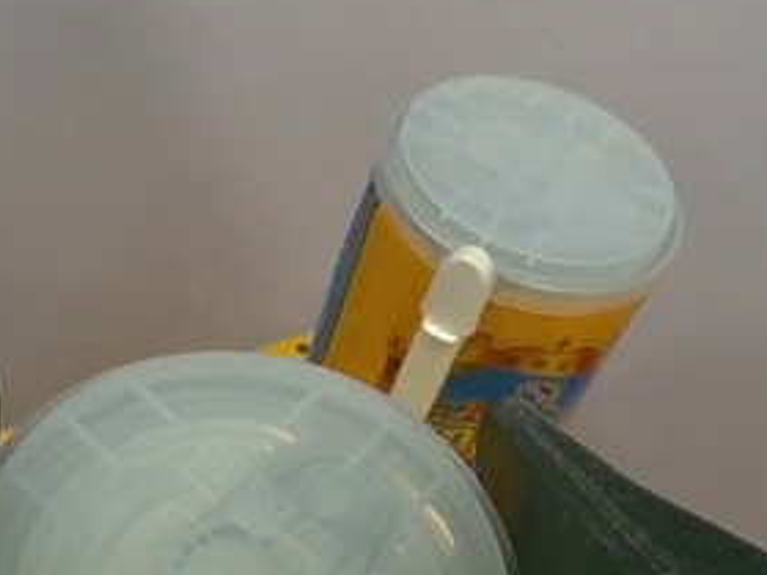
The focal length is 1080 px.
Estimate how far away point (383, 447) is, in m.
0.132
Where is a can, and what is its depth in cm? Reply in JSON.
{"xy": [512, 166], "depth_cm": 22.4}
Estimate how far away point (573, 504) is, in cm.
10.8
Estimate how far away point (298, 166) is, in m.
0.483
